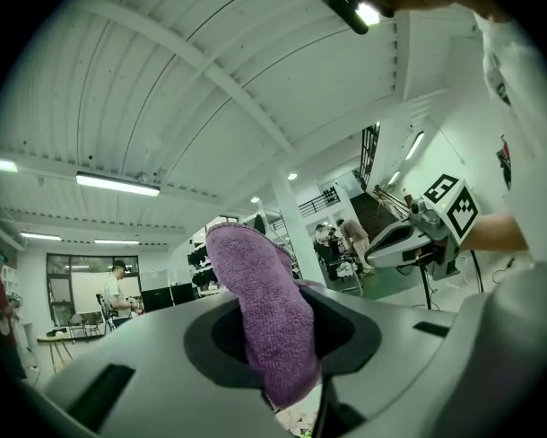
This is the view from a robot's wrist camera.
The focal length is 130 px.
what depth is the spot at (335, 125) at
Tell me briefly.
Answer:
Roughly 1.72 m.
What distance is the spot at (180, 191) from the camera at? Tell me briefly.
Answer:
That's 2.17 m.
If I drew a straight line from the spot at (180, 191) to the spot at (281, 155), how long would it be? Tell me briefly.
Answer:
Just about 1.89 m.
